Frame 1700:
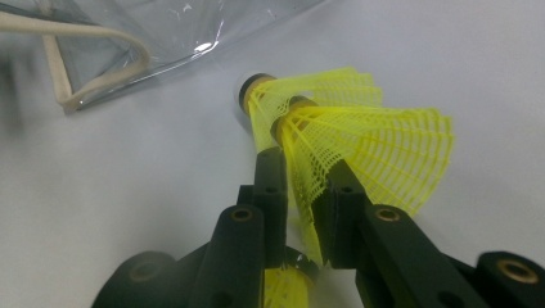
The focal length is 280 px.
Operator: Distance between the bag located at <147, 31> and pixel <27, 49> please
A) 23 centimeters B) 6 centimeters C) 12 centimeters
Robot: C) 12 centimeters
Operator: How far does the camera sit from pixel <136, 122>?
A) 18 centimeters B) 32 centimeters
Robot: A) 18 centimeters
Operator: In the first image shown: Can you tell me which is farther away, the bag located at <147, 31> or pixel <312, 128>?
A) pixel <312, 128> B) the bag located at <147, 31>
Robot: B) the bag located at <147, 31>
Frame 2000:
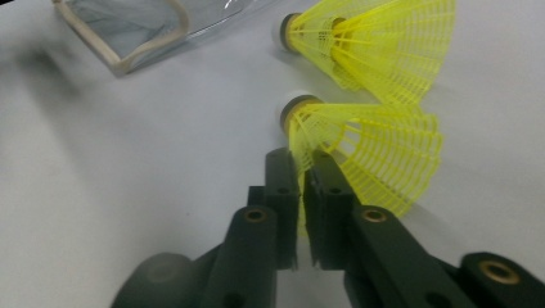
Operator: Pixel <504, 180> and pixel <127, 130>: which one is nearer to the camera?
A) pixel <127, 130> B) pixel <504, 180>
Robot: B) pixel <504, 180>
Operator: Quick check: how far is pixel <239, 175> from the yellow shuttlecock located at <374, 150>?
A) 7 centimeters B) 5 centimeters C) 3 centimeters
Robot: A) 7 centimeters
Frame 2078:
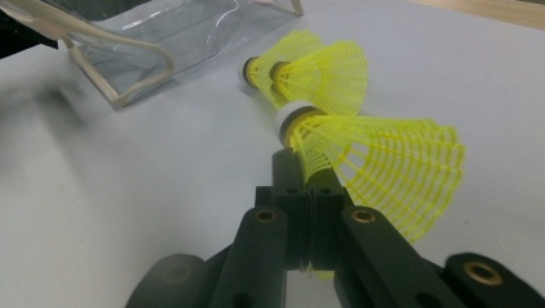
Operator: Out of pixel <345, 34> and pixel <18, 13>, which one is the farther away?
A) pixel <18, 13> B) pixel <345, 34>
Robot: B) pixel <345, 34>
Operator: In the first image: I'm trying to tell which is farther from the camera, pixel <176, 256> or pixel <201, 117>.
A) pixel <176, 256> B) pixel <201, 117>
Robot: B) pixel <201, 117>
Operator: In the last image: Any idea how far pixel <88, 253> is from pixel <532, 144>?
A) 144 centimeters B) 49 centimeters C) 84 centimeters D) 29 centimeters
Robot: D) 29 centimeters
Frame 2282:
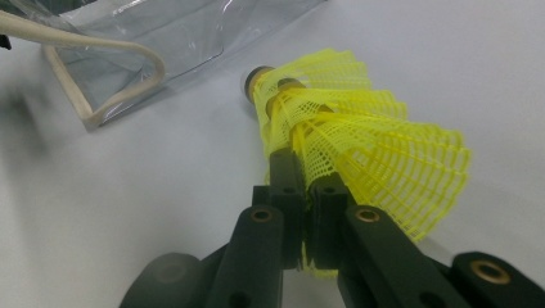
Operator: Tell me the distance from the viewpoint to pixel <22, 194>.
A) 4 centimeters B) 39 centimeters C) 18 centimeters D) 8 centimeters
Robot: C) 18 centimeters
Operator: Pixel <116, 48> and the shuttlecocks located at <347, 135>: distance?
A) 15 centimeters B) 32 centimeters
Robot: A) 15 centimeters
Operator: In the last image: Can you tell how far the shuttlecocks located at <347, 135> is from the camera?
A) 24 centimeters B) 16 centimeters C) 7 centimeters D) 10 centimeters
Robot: D) 10 centimeters
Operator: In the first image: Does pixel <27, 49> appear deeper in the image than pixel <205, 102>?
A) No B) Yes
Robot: B) Yes
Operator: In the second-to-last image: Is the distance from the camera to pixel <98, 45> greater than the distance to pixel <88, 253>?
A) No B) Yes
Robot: B) Yes
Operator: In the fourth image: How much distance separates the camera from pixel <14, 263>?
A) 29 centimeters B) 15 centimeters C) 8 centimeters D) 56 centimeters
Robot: B) 15 centimeters
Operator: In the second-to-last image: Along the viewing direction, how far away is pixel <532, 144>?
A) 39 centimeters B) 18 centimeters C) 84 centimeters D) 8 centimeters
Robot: B) 18 centimeters
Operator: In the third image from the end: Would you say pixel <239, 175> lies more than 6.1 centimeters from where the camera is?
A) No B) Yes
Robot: B) Yes
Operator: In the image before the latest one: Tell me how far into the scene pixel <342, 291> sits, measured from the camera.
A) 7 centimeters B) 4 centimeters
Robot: A) 7 centimeters
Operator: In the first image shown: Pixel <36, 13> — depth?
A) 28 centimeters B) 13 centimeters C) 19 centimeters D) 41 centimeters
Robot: A) 28 centimeters
